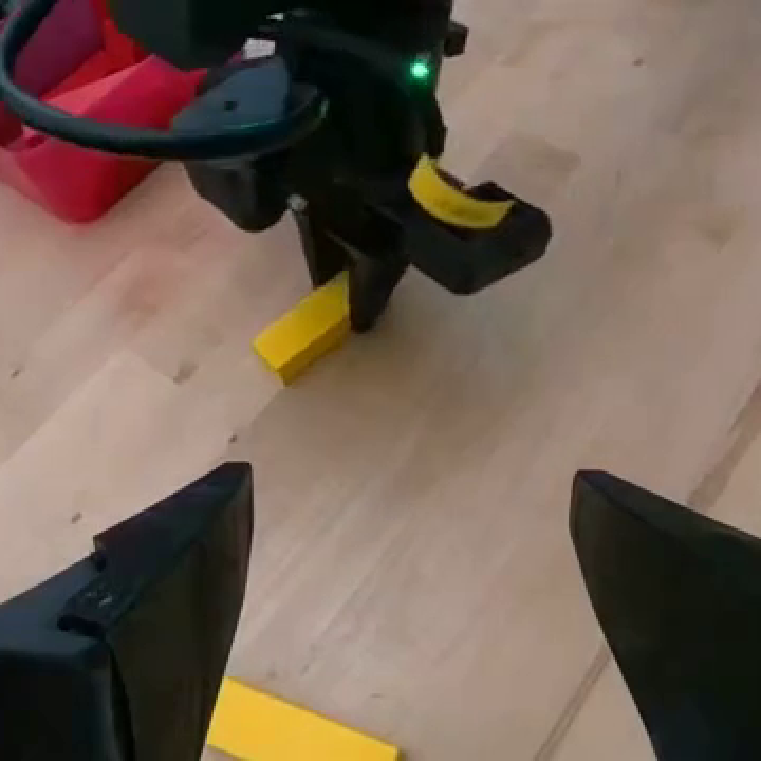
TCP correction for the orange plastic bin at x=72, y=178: 17.4 cm left, 3.4 cm up
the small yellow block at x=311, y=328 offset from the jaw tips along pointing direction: 24.1 cm
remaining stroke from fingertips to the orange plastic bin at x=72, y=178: 32.4 cm
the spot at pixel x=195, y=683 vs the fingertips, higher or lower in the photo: lower
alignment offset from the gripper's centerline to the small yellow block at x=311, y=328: 3.0 cm left, 3.5 cm down
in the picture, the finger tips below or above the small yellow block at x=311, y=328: below
